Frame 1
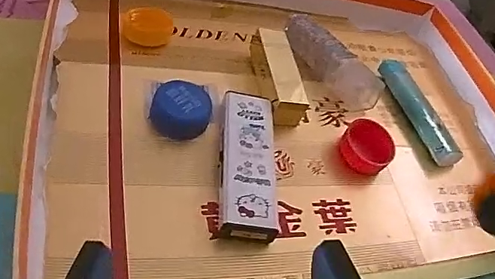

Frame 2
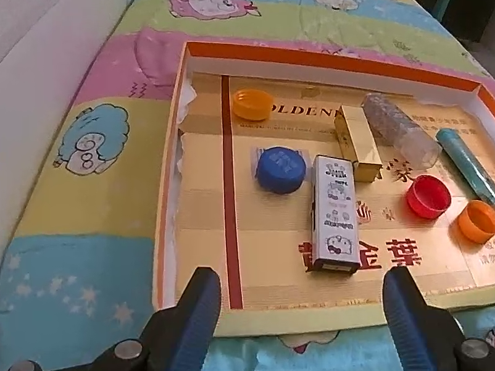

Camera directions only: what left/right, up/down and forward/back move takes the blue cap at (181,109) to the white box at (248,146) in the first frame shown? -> Right: 3.2 centimetres, down: 1.7 centimetres, back: 0.3 centimetres.
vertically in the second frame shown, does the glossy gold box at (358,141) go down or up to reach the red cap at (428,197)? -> Down.
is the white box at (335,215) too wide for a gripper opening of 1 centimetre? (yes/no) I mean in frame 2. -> Yes.
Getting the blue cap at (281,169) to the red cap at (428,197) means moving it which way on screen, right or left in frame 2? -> Right.
